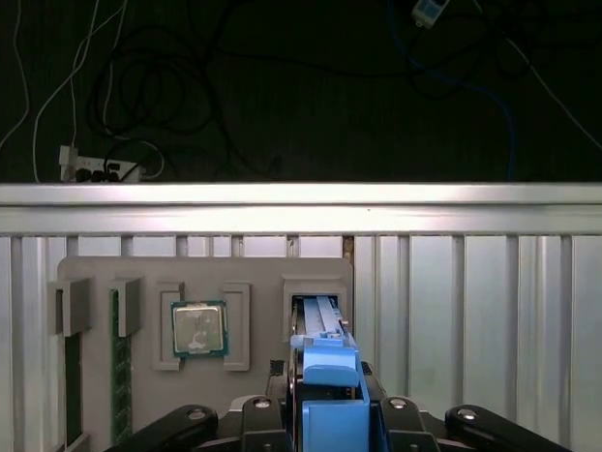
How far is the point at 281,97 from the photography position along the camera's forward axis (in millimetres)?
1116

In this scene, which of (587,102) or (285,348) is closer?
(285,348)

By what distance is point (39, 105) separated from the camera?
111.8 cm

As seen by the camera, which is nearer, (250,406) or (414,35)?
(250,406)

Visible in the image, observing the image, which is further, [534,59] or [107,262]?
[534,59]

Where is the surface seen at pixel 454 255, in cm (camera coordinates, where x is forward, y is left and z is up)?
(27.8, -11.2, -2.1)

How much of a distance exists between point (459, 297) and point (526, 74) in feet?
3.688

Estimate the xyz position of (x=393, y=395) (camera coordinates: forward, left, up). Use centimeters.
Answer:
(27.8, -6.8, -12.4)

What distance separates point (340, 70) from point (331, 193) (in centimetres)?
94.9

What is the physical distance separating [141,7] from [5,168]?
62.1 cm

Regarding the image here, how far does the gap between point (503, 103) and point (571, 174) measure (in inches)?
11.64

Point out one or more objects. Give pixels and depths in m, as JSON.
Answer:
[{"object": "disk", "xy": [325, 375], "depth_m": 0.122}, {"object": "grey parts tray", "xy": [254, 274], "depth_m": 0.265}, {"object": "processor chip", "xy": [199, 330], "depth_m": 0.255}]

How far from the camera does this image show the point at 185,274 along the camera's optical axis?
10.37 inches

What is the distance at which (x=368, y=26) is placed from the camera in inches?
43.89

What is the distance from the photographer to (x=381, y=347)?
0.909 ft

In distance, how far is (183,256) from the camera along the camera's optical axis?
27.4 cm

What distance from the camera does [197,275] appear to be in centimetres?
26.3

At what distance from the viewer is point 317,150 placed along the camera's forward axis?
3.668ft
